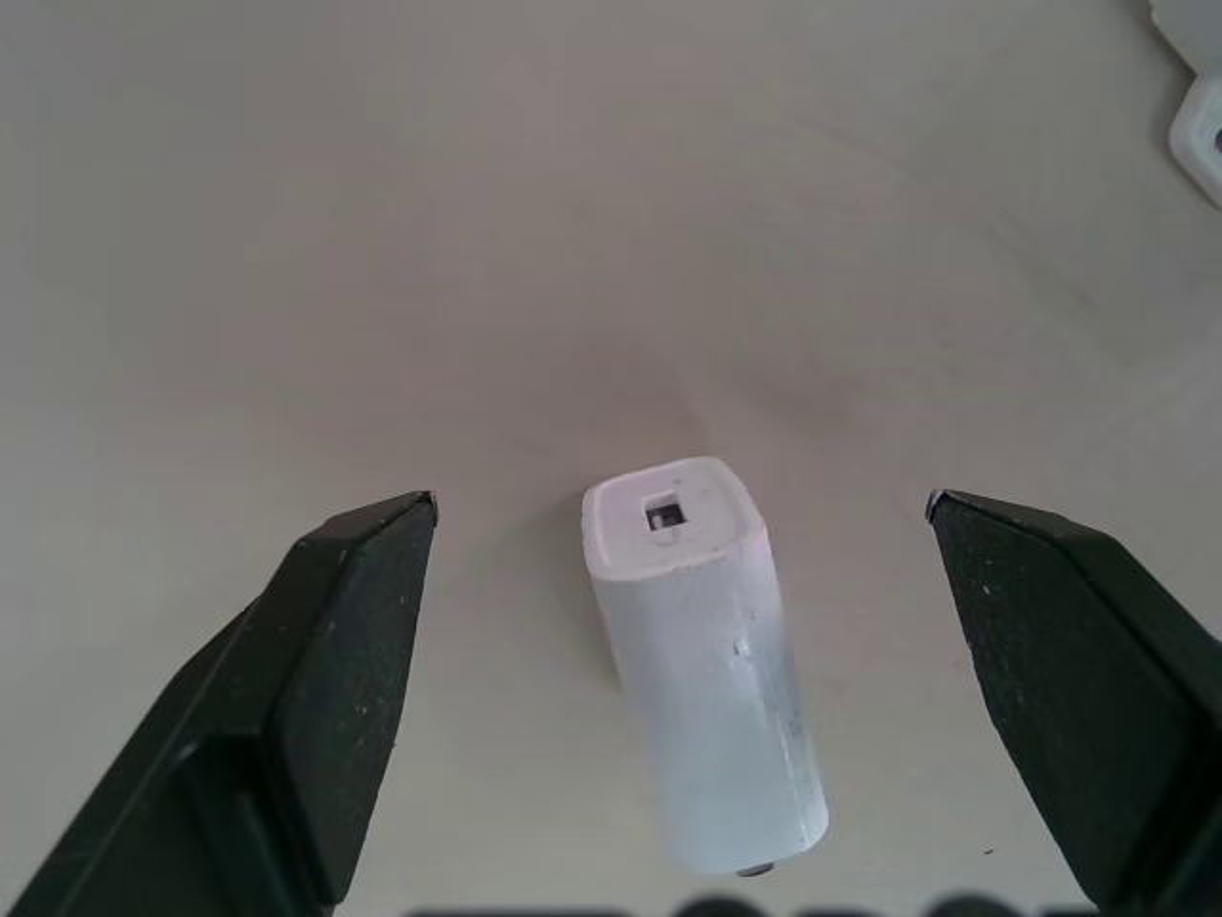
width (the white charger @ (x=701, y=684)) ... 2.4 centimeters
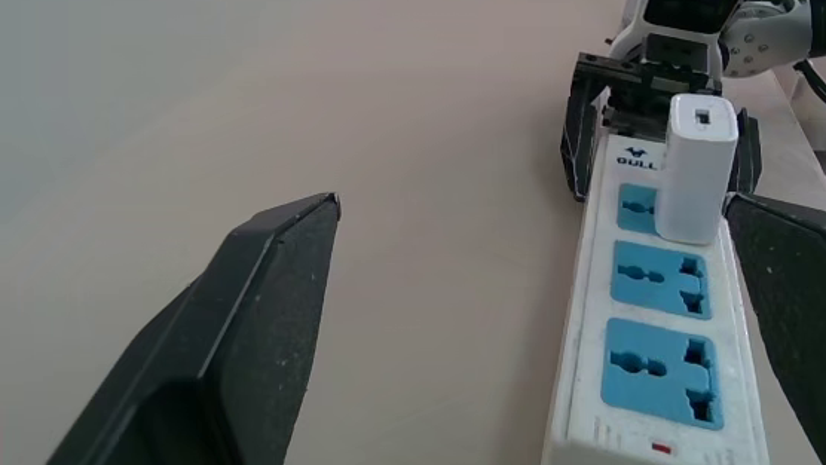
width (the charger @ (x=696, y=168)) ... 2.3 centimeters
